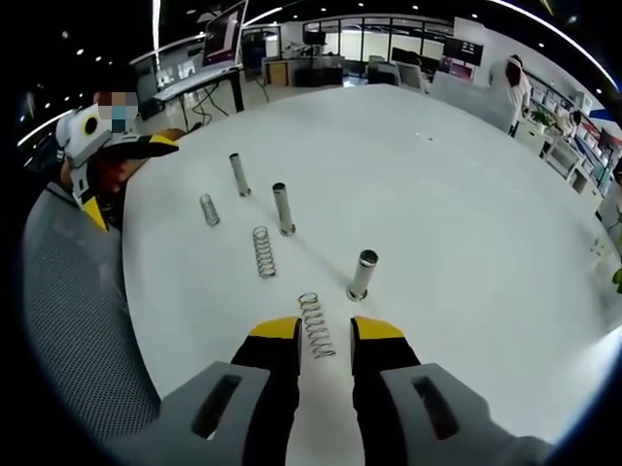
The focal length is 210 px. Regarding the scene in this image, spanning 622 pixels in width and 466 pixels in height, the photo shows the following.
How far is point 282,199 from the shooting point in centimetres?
17.8

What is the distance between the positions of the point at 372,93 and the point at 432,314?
809 millimetres

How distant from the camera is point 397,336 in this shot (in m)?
0.082

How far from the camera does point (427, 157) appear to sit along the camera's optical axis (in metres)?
0.324

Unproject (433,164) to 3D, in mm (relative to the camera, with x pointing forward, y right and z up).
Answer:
(308, 201, 115)

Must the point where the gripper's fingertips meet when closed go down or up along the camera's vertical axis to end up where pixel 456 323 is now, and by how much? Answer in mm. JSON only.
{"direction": "down", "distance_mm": 21}

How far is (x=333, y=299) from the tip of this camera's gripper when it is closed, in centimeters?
4.0

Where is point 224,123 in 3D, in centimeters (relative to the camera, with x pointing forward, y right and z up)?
(47.5, -26.1, 29.5)

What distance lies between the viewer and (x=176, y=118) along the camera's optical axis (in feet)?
8.365

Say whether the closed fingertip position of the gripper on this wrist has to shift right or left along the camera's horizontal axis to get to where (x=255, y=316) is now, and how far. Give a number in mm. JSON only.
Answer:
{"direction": "left", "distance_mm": 57}

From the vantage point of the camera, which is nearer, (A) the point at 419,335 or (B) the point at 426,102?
(A) the point at 419,335

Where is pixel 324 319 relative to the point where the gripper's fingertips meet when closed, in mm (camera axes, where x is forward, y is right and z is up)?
(27, 0, -10)

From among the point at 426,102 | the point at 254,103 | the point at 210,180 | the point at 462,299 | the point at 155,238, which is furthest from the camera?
the point at 254,103

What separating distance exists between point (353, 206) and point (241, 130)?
0.354 m

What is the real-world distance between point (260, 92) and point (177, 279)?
14.101ft

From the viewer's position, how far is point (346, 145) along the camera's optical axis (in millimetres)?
344

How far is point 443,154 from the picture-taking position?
33.8 centimetres

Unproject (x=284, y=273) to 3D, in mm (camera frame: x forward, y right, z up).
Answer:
(182, -31, -39)

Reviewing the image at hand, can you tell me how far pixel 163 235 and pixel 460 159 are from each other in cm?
53.0

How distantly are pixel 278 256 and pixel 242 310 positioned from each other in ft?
0.202

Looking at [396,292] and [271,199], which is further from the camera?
[271,199]

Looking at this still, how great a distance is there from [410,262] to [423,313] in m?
0.052

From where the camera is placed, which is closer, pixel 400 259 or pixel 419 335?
pixel 419 335

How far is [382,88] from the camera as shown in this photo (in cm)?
75.8

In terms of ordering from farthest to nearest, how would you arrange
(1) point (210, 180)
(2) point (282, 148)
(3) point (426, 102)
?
(3) point (426, 102), (2) point (282, 148), (1) point (210, 180)

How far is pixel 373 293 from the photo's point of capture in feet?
0.543

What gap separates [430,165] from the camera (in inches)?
12.03
